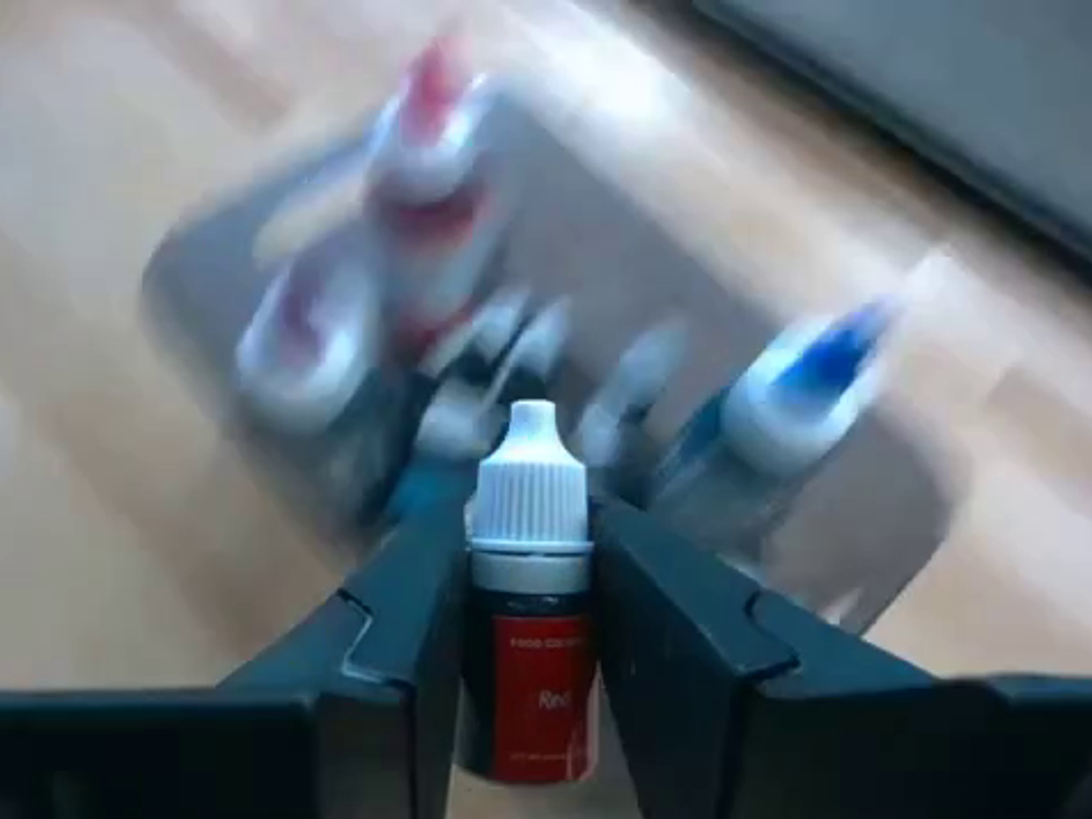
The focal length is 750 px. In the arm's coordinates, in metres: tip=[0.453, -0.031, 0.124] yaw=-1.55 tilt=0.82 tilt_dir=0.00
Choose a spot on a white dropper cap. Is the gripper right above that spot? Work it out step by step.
White dropper cap: at (531, 512)
Where the gripper would land: (543, 536)
Error right in the image ≈ -0.003 m
Error up in the image ≈ -0.002 m
Image right, in the arm's axes = (cos(yaw), sin(yaw)) = (cos(-1.55), sin(-1.55)) = (0.021, -1.000)
Image up, in the arm's axes = (-sin(yaw), cos(yaw)) = (1.000, 0.021)
Move = error right × image right + error up × image up = -0.003 × (0.021, -1.000) + (-0.002) × (1.000, 0.021) = (-0.002, 0.003) m
Target = tip + move = (0.453, -0.031) + (-0.002, 0.003) = (0.451, -0.028) m
Distance to move = √((-0.002)² + 0.003²) = 0.004 m
Lined up (within 0.02 m)? 0.004 < 0.02, so yes
